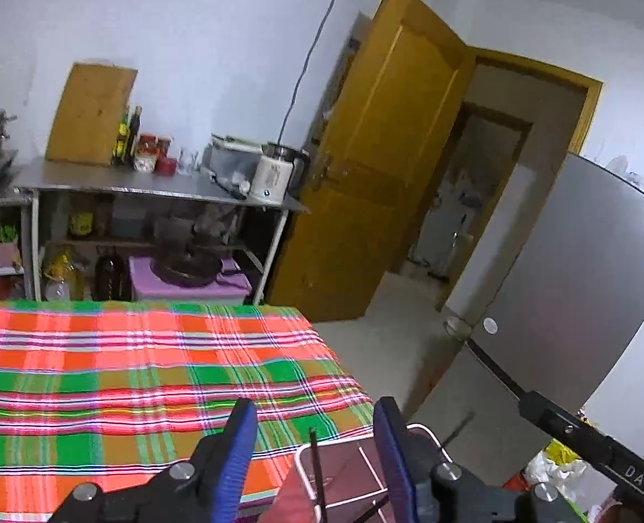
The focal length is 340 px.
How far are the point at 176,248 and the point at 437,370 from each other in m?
1.741

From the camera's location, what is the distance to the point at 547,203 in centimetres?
92.0

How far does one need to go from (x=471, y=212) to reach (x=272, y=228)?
306.8cm

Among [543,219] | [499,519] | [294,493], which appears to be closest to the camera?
[499,519]

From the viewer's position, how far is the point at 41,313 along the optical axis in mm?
398

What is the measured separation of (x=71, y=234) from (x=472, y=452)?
1.842 meters

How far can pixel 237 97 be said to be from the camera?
1.468 metres

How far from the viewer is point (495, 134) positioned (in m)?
2.974

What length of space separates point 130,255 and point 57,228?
0.384 metres

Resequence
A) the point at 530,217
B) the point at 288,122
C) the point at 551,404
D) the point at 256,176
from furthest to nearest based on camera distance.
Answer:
the point at 530,217 > the point at 288,122 > the point at 256,176 > the point at 551,404

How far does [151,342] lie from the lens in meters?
0.451

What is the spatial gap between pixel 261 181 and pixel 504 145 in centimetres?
276.5

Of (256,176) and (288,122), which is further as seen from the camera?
(288,122)

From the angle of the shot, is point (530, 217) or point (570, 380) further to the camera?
point (530, 217)

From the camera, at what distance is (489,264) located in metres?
2.736

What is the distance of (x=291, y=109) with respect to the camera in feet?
5.433

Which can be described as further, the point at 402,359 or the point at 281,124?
the point at 402,359

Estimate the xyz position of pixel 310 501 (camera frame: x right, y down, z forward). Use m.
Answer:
(-0.007, 0.161, 0.187)

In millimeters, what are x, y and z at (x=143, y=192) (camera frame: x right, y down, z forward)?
(-599, -258, 1028)

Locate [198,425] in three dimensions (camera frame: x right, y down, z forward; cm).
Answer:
(-14.9, 19.0, 34.8)

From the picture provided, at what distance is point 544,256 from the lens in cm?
92.0

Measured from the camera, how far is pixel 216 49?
1286 millimetres

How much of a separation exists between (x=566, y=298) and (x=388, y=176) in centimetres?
114.7
